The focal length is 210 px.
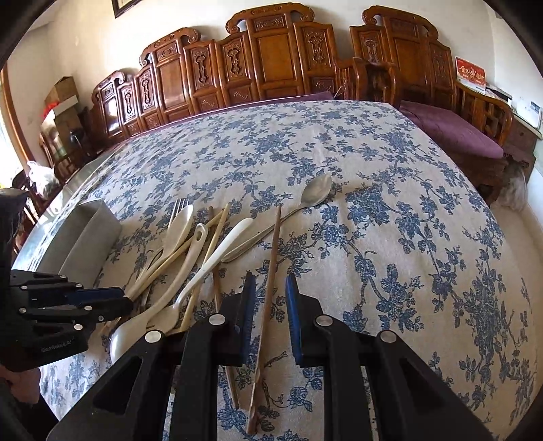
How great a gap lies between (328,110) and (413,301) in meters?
0.469

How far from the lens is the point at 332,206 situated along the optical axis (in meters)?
0.211

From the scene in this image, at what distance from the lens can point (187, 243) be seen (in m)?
0.200

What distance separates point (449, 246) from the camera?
0.149m

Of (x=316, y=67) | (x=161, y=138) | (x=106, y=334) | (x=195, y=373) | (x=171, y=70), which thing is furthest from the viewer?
(x=171, y=70)

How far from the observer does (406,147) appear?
280 mm

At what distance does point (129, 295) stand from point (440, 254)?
300 mm

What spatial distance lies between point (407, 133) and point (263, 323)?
0.417m

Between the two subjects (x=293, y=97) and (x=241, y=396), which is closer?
(x=241, y=396)

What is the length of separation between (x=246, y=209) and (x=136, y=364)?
0.196 m

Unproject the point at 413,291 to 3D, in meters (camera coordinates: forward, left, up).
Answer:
(0.133, -0.114, -0.050)

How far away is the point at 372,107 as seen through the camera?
438 mm

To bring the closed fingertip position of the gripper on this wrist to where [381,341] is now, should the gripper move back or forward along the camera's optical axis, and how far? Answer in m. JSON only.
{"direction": "back", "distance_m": 0.066}

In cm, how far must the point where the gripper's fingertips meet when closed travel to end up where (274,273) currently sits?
4.1

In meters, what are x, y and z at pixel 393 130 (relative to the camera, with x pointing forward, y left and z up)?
(0.329, -0.244, 0.196)

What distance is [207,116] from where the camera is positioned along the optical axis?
57.7 cm

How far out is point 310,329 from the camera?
7.5cm

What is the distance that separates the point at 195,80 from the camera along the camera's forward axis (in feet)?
3.360

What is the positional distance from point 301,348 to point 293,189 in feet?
0.644

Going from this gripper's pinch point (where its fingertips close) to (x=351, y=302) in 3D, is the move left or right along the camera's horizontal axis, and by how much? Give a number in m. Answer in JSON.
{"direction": "right", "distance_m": 0.060}

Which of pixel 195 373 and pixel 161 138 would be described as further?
pixel 161 138

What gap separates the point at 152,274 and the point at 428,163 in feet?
1.289

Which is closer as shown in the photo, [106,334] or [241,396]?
[241,396]

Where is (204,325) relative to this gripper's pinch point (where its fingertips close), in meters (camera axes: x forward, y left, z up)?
(-0.056, 0.027, -0.001)

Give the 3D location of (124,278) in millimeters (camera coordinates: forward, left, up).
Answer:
(192, 167, -57)

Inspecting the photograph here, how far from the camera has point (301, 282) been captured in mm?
161

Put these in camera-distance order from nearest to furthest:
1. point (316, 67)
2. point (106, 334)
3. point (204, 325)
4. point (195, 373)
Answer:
point (195, 373) < point (204, 325) < point (106, 334) < point (316, 67)
